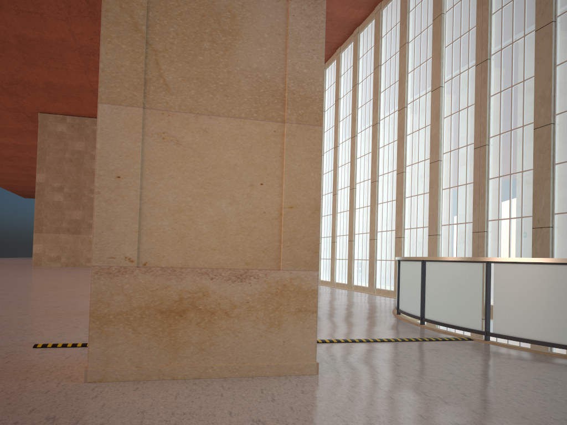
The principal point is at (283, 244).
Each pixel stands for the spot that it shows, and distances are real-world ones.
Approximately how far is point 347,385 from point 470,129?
17672 millimetres

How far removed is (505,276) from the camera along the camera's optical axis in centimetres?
989

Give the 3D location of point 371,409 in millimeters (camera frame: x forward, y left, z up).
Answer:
(5320, -953, -1795)

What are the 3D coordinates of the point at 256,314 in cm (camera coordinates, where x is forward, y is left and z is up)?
(670, 37, -95)

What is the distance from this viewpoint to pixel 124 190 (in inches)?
247

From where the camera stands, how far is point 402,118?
2648 centimetres

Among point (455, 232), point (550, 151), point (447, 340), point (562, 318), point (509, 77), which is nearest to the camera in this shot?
point (562, 318)

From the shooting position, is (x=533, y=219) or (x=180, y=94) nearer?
(x=180, y=94)

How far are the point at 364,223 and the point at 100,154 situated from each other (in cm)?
2605

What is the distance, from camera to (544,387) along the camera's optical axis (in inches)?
258

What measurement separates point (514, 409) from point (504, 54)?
1755 cm

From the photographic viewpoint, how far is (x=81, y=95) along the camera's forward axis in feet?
160

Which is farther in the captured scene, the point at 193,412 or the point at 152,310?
the point at 152,310

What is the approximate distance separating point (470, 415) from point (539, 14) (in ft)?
56.1

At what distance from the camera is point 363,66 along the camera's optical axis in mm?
32155

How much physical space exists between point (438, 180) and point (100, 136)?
1937 cm

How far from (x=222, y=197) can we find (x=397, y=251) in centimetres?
2107

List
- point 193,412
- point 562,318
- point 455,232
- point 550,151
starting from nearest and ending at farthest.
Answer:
point 193,412 → point 562,318 → point 550,151 → point 455,232

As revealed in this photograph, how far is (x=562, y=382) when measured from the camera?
22.5 feet

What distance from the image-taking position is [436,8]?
77.7 feet

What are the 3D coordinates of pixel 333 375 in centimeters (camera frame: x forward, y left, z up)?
(686, -69, -183)

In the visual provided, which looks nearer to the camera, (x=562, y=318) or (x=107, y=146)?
(x=107, y=146)

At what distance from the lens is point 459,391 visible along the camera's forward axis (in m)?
6.19
